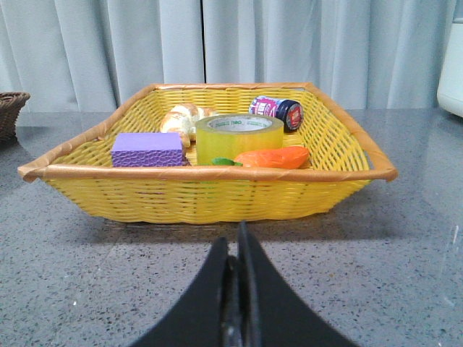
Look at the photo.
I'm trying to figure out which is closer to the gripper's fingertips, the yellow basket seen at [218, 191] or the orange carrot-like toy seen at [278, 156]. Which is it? the yellow basket
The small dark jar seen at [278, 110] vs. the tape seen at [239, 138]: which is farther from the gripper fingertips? the small dark jar
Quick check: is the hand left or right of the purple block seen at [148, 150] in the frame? right
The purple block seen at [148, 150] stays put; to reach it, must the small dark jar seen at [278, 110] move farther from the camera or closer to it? closer
